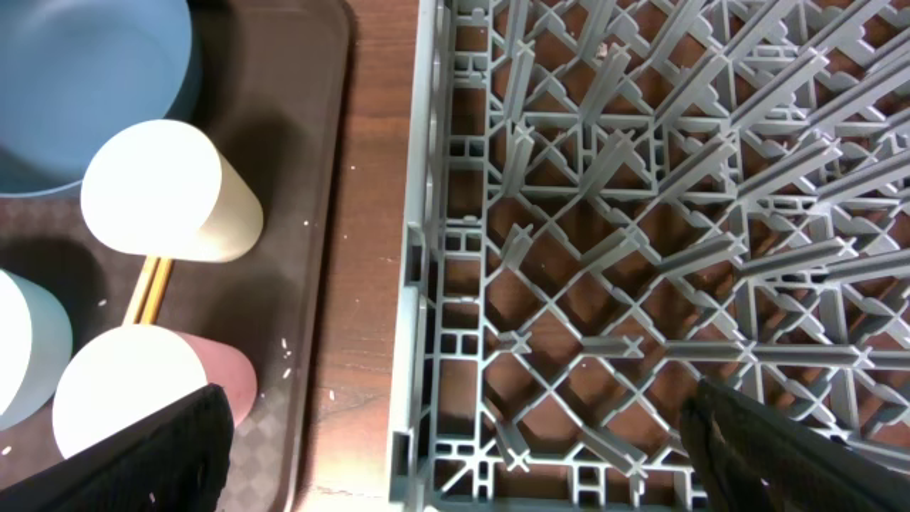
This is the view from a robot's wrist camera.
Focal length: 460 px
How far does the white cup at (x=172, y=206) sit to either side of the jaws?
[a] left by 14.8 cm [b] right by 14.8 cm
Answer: [a]
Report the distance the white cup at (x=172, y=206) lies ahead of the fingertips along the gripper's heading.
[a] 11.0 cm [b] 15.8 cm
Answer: [b]
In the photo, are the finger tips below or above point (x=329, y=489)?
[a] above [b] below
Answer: [a]
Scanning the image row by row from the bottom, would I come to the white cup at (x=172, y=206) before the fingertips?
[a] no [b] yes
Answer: [a]
